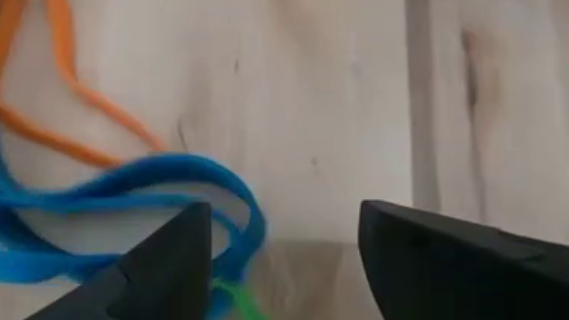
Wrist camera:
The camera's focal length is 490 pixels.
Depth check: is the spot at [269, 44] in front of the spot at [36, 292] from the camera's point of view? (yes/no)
no
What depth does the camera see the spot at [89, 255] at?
approx. 12 cm
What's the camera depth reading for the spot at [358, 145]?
approx. 14 cm
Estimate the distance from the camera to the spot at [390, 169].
approx. 14 cm
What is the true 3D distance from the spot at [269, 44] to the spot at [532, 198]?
approx. 8 cm
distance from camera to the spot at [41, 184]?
approx. 13 cm
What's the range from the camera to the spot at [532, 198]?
approx. 14 cm
